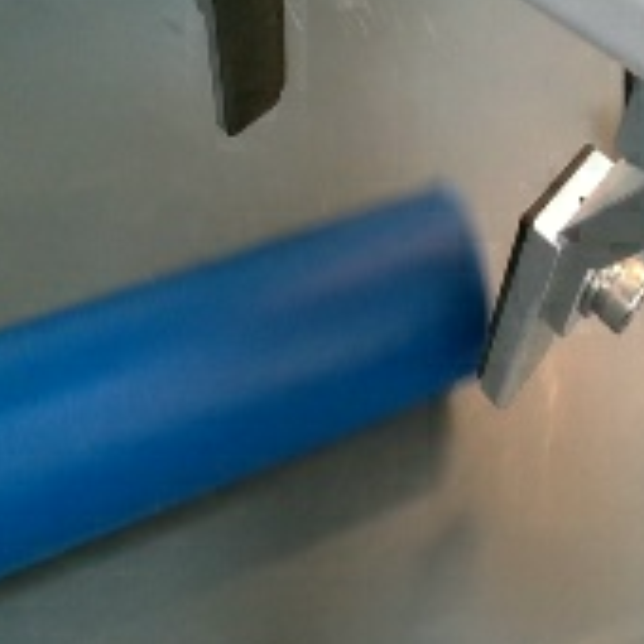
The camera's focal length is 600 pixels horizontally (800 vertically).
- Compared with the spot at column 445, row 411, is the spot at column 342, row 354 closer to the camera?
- yes
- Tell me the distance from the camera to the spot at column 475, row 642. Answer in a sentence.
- The camera is 5.3 inches from the spot at column 475, row 642.
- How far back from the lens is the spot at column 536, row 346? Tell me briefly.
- About 4.9 inches.
